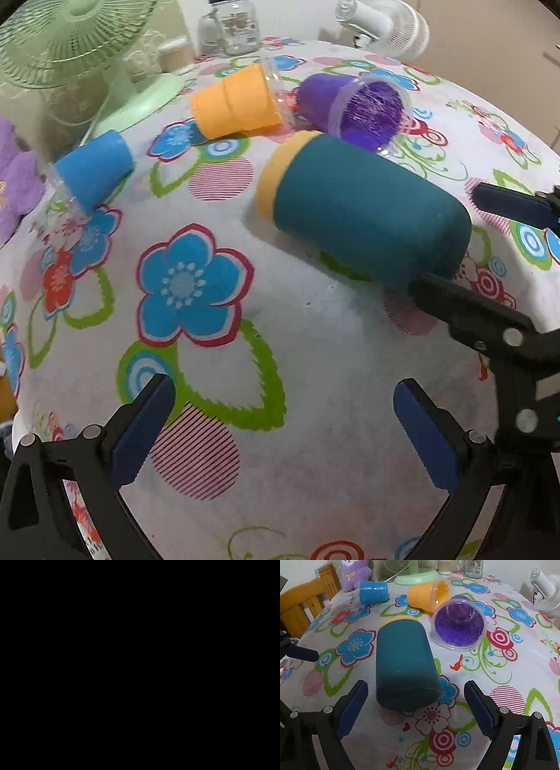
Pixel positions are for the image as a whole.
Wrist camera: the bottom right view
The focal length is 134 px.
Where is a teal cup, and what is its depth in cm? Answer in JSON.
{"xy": [405, 664], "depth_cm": 11.8}
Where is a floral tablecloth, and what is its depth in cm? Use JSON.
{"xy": [525, 662], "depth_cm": 15.9}
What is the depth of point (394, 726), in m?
0.127
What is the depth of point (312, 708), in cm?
14.1
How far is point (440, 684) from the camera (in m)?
0.119
